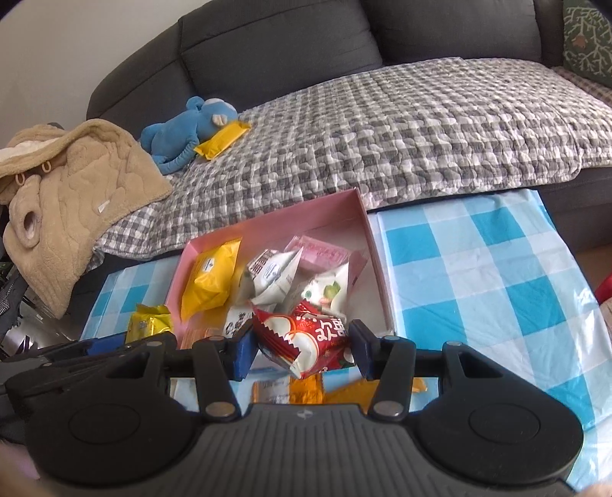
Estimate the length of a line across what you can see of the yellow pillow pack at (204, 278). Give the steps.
Physical size ≈ 5.3 cm
Endpoints: (189, 276), (231, 284)
Size in pixels = √((231 - 189)² + (284 - 276)²) = 43 px
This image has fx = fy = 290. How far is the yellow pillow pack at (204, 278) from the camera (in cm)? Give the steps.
Distance = focal length · physical size / size in pixels = 290 · 5.3 / 43 = 35.7 cm
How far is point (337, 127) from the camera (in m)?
0.41
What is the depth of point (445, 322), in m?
0.23
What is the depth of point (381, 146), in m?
0.35
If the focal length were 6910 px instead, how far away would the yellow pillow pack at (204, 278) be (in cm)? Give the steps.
Distance = focal length · physical size / size in pixels = 6910 · 5.3 / 43 = 851.7 cm
